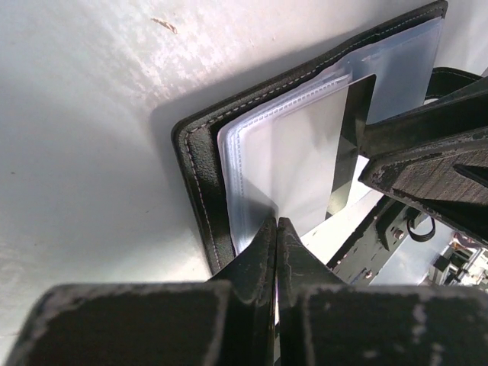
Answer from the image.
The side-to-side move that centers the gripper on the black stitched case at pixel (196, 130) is 24 millimetres left.
